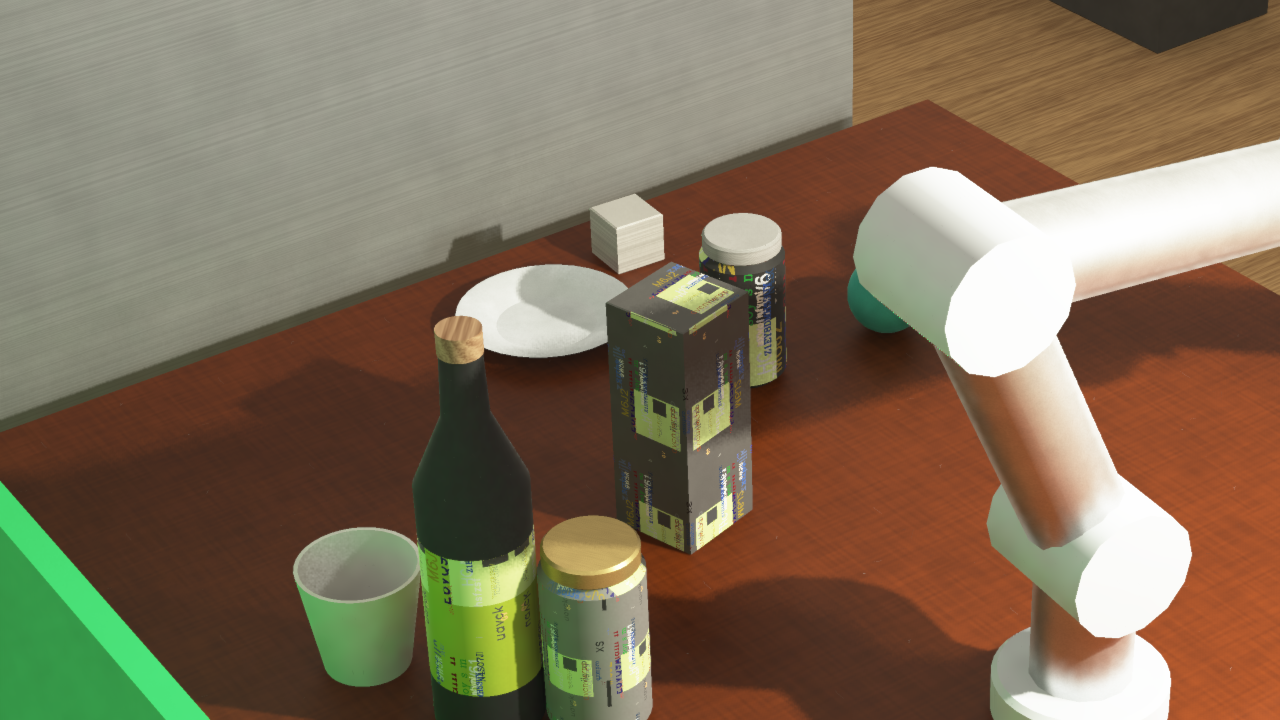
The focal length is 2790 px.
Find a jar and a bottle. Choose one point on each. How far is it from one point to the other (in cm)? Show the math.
Jar: pixel (594, 621), depth ≈ 179.6 cm
Bottle: pixel (477, 548), depth ≈ 177.4 cm
Gap in the image plane ≈ 8.9 cm
Depth gap = 179.6 - 177.4 = 2.2 cm
Straight-line distance = √(gap in the image plane² + depth gap²) = √(8.9² + 2.2²) = 9.2 cm
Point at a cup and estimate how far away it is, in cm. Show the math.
Location: (361, 602)
Opposite edges: (352, 528), (368, 685)
Apparent span = √((368 - 352)² + (685 - 528)²) = 158 px
Actual span ≈ 11.0 cm
Distance from the camera = focal length × actual span / apparent span = 2790 × 11.0 / 158 = 194.2 cm
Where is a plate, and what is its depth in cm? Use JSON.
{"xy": [542, 309], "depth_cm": 232.7}
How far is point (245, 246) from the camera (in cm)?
242.5
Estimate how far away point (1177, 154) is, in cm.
414.6
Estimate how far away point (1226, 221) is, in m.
1.745
